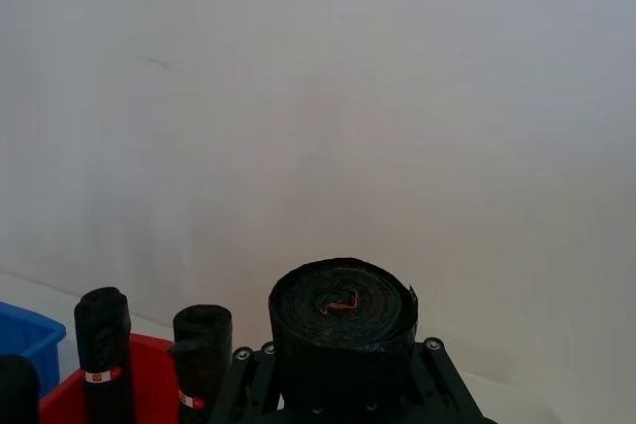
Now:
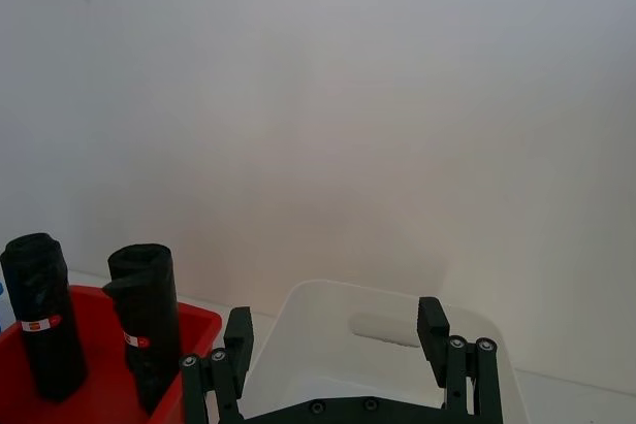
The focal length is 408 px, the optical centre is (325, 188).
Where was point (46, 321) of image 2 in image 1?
[108, 373]
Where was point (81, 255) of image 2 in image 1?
[134, 298]
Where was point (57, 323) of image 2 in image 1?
[117, 375]
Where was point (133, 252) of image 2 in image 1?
[196, 313]
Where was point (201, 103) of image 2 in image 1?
[263, 164]
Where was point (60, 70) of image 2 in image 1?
[134, 127]
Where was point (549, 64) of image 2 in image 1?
[615, 146]
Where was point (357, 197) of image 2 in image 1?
[410, 264]
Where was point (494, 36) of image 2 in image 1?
[557, 117]
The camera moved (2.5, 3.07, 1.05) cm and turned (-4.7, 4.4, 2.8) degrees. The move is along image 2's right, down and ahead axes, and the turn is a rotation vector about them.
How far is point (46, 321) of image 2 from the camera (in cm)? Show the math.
Match in image 1: (108, 373)
Lens distortion: small
Corrected for the turn = (108, 373) rotated by (4.7, -4.4, -2.8) degrees = (83, 352)
Parallax in x = 83 − 46 = 37 px
Pixels from centre = 83 − 325 = -242 px
Depth = (focal length × move right − pixels from centre × move ahead) ÷ parallax = (408 × 2.5 − (-242) × 1.05) ÷ 37 = (1020 − (-254.1)) ÷ 37 = 1274.1 ÷ 37 = 34.4 cm
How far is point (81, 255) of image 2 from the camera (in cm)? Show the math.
Match in image 1: (134, 298)
Lens distortion: small
Corrected for the turn = (134, 298) rotated by (4.7, -4.4, -2.8) degrees = (104, 276)
Parallax in x = 104 − 81 = 23 px
Pixels from centre = 104 − 325 = -221 px
Depth = (focal length × move right − pixels from centre × move ahead) ÷ parallax = (408 × 2.5 − (-221) × 1.05) ÷ 23 = (1020 − (-232.05)) ÷ 23 = 1252.05 ÷ 23 = 54.4 cm
